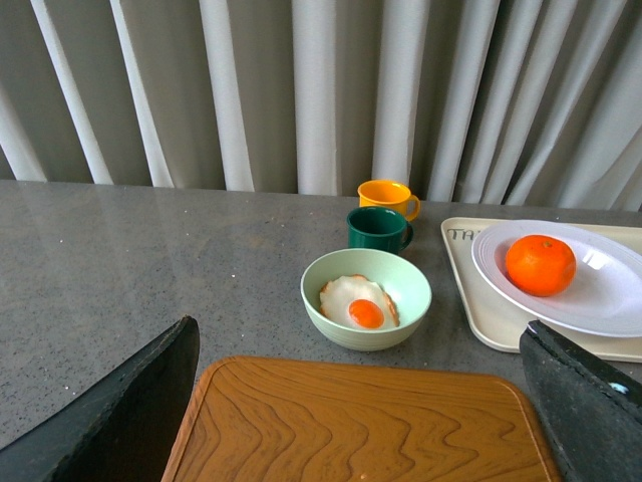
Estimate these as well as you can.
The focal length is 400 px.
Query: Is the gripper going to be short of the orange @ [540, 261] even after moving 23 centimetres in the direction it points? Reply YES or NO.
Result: YES
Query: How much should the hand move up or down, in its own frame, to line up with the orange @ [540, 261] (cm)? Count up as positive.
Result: -16.6
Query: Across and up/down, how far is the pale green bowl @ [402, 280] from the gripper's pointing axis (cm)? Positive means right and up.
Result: (8.2, -18.2)
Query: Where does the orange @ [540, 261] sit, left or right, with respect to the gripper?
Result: right
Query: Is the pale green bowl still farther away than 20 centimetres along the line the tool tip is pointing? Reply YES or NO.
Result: YES
